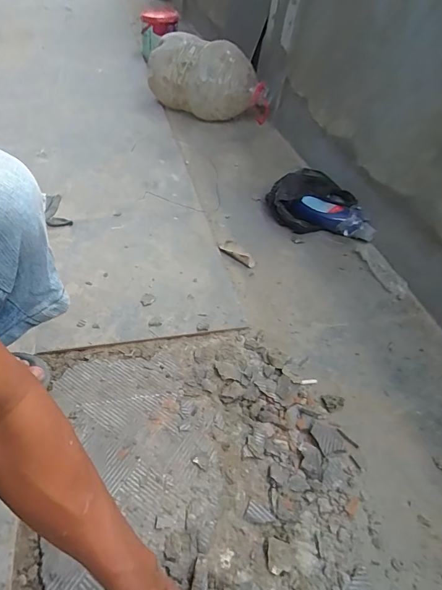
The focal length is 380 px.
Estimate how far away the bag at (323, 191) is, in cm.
98.6
